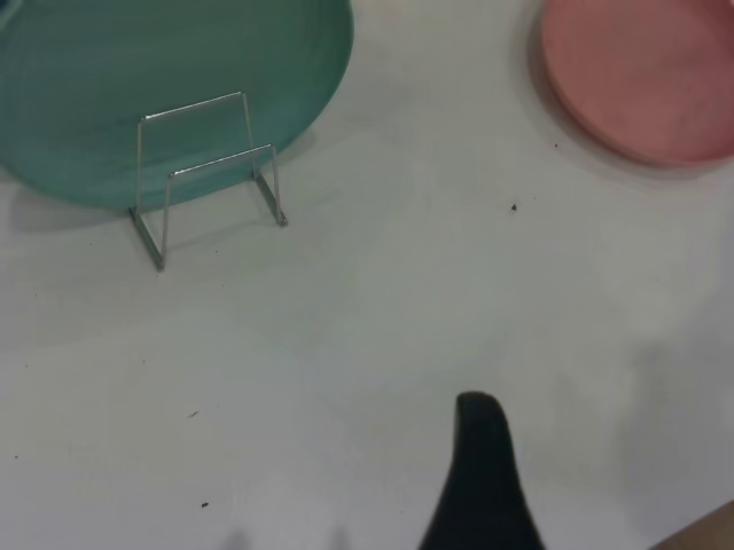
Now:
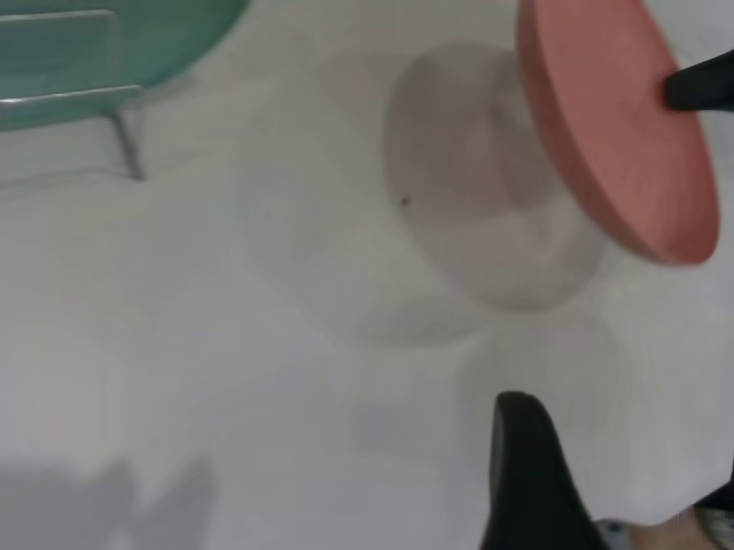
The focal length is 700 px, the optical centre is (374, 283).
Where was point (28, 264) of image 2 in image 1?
[208, 304]
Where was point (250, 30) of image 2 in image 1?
[357, 87]
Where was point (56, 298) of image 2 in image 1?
[233, 328]
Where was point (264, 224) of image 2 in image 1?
[389, 245]
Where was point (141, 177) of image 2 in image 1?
[285, 222]
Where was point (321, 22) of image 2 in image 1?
[417, 67]
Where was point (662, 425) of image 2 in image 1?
out of view
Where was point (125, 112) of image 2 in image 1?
[266, 174]
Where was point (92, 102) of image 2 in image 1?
[240, 169]
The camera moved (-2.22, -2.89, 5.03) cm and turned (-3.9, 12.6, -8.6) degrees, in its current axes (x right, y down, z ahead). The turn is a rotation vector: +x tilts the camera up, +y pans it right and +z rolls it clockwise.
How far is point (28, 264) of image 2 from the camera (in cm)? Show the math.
Same point in image 1: (208, 304)
Lens distortion: small
With the camera's turn undone = (208, 304) rotated by (3.9, -12.6, 8.6) degrees = (36, 217)
Parallax in y = 217 − 264 = -47 px
Pixels from centre = 217 − 283 = -66 px
Depth = (focal length × move down − pixels from centre × move ahead) / parallax = (700 × (-2.89) − (-66) × 5.03) / (-47) = (-2023 − (-331.98)) / (-47) = -1691.02 / (-47) = 36.0 cm
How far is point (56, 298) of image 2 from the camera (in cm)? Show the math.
Same point in image 1: (233, 328)
Lens distortion: small
With the camera's turn undone = (233, 328) rotated by (3.9, -12.6, 8.6) degrees = (61, 247)
Parallax in y = 247 − 298 = -51 px
Pixels from centre = 247 − 283 = -36 px
Depth = (focal length × move down − pixels from centre × move ahead) / parallax = (700 × (-2.89) − (-36) × 5.03) / (-51) = (-2023 − (-181.08)) / (-51) = -1841.92 / (-51) = 36.1 cm
